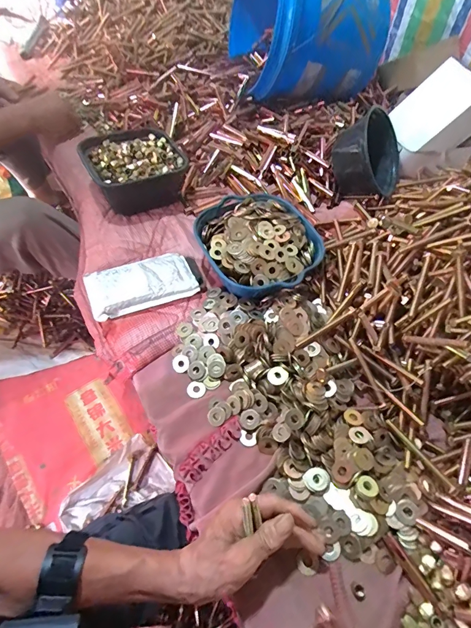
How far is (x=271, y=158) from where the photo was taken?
29.05 inches

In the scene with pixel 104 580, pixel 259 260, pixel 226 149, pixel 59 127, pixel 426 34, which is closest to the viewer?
pixel 104 580

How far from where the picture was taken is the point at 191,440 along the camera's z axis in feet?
1.53

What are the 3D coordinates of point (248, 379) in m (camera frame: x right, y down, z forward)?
(0.018, 0.091, 0.492)

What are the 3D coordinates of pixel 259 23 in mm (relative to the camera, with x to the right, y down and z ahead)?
(57, -686, 843)

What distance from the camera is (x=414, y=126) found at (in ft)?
2.48

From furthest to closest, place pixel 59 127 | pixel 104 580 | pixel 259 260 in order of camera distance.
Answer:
pixel 59 127
pixel 259 260
pixel 104 580

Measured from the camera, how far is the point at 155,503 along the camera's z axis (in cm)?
56.1

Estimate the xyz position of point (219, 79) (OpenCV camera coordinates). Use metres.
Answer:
(-0.037, -0.548, 0.833)

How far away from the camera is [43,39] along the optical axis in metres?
1.06

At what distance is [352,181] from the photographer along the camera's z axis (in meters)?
0.69

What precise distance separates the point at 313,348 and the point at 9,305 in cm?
92.6

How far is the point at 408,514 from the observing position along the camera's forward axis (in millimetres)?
412

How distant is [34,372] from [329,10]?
3.502 feet

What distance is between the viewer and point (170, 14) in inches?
39.41

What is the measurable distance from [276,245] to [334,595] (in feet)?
1.46

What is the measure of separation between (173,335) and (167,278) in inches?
3.73

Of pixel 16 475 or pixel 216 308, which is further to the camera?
pixel 16 475

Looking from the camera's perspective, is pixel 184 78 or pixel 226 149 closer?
pixel 226 149

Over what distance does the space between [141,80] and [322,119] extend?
1.467 ft

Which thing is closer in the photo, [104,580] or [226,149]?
[104,580]

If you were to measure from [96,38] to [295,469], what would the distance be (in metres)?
1.16

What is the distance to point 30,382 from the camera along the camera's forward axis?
0.95 meters
